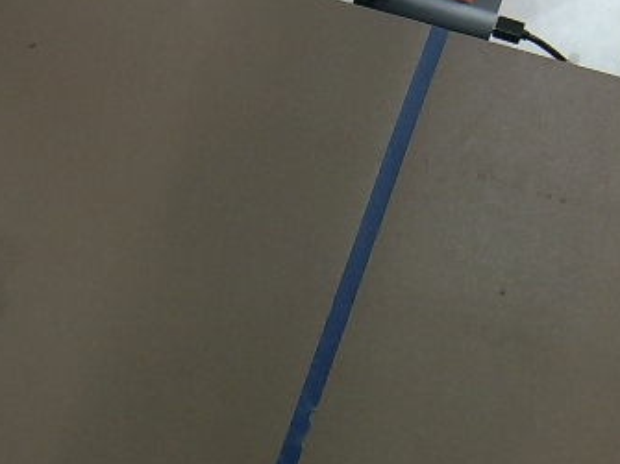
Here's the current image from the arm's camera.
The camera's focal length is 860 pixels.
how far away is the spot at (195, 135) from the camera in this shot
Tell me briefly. The camera is separated from the spot at (195, 135) by 47.2 cm.
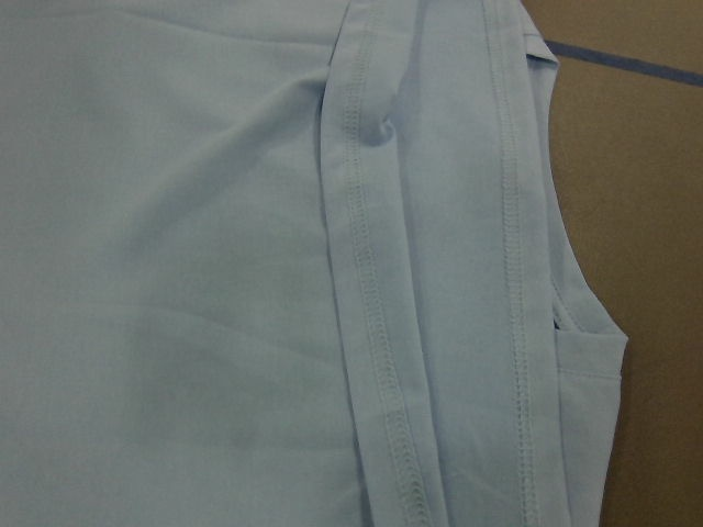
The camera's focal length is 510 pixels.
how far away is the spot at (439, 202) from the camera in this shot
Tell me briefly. The camera is separated from the spot at (439, 202) by 25.6 cm.
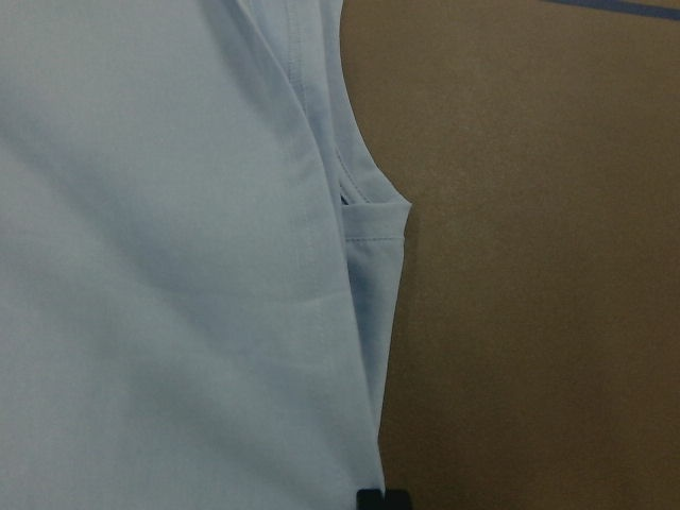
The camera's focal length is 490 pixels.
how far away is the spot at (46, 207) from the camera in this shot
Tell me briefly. The camera is separated from the spot at (46, 207) by 22.8 cm.
